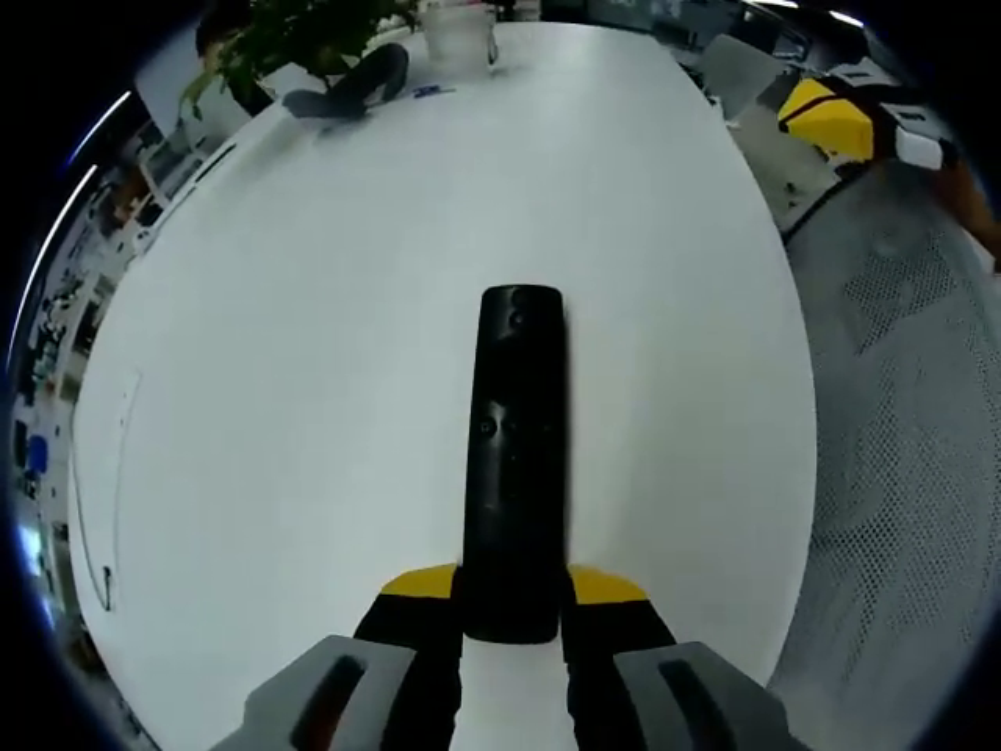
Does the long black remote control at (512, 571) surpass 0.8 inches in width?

yes

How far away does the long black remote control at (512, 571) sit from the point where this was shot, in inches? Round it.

It's roughly 4 inches from the lens.

